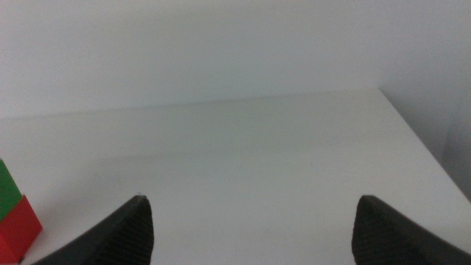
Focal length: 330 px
**Question:** If you want to line up with the red cube at [18, 226], is it a left or a right move?
**Answer:** left

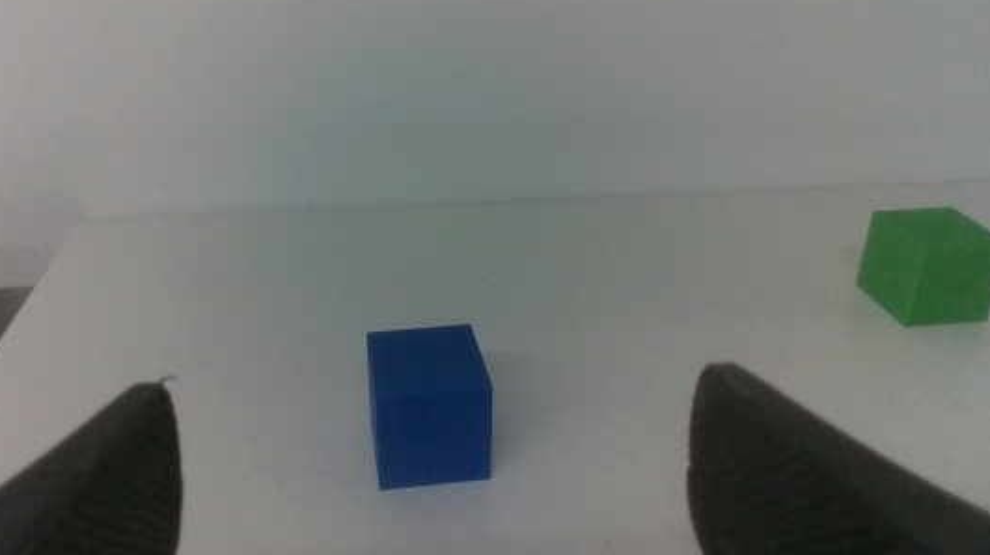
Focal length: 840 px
**Question:** If you want to line up with the green cube at [927, 265], is it a left or a right move?
**Answer:** right

